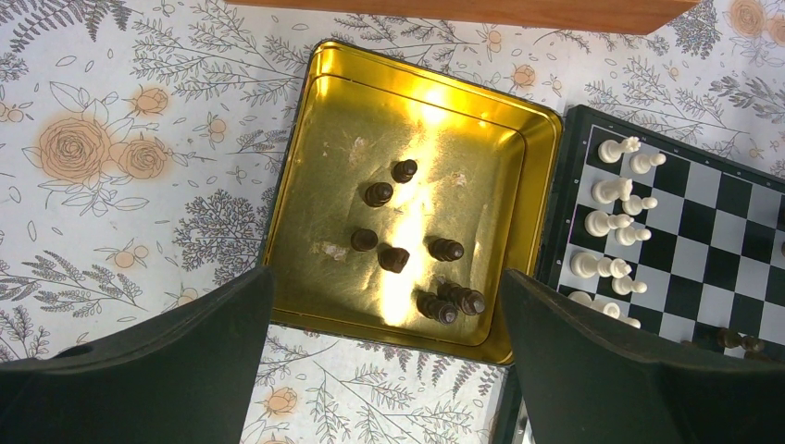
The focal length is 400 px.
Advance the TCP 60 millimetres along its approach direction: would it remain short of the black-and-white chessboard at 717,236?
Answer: Yes.
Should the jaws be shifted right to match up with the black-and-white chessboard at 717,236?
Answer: Yes.
